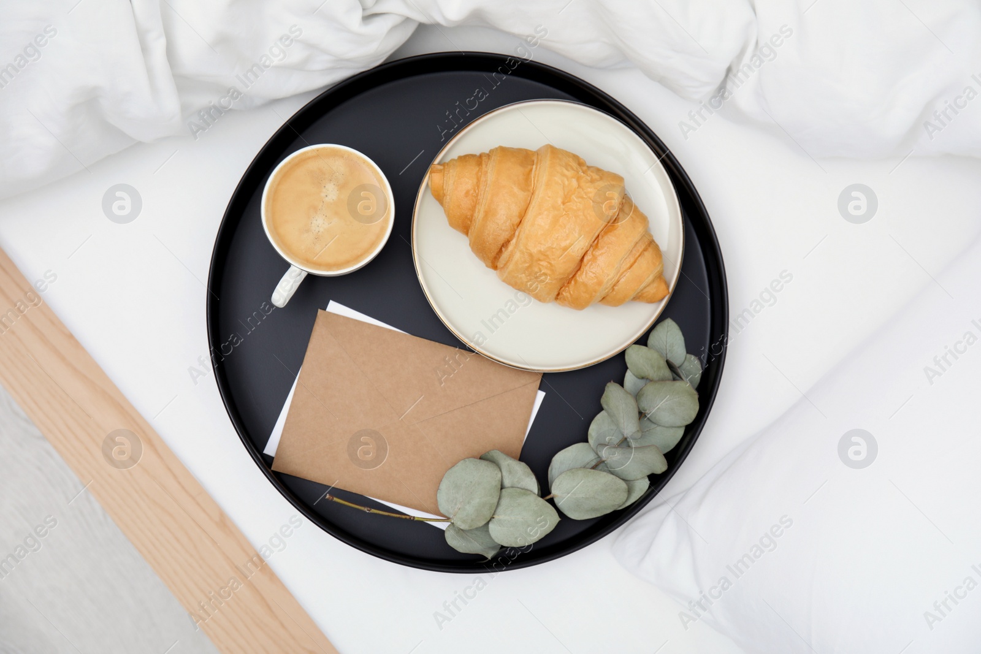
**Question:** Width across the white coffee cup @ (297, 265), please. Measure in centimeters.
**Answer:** 8.4

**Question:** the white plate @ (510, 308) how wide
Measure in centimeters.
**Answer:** 18.6

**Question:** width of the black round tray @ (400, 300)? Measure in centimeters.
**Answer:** 36.1

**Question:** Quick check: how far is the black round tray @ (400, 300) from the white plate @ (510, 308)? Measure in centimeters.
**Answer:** 8.0

